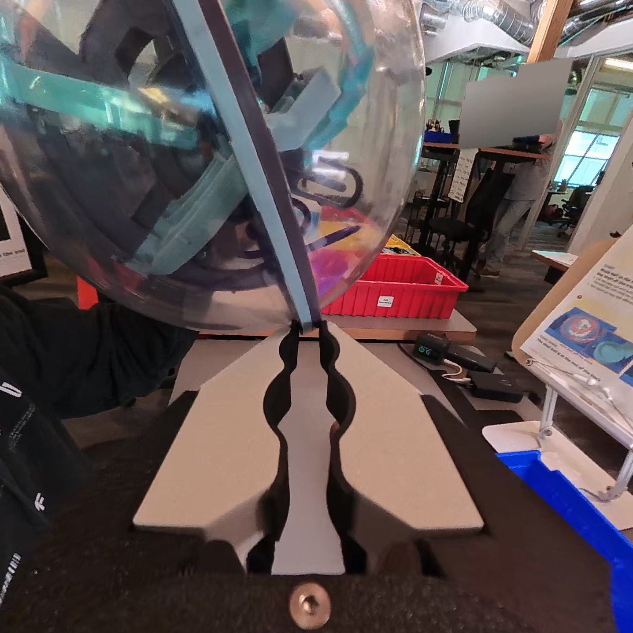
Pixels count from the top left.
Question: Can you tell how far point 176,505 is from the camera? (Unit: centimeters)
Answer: That's 6.2cm.

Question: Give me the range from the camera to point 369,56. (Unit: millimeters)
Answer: Looks like 104mm.

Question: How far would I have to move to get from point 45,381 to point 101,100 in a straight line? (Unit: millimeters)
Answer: Approximately 433mm.

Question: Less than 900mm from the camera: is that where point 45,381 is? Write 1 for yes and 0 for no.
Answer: 1

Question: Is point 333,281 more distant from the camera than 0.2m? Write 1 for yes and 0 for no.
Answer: 0

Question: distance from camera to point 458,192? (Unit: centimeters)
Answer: Roughly 255.5cm.

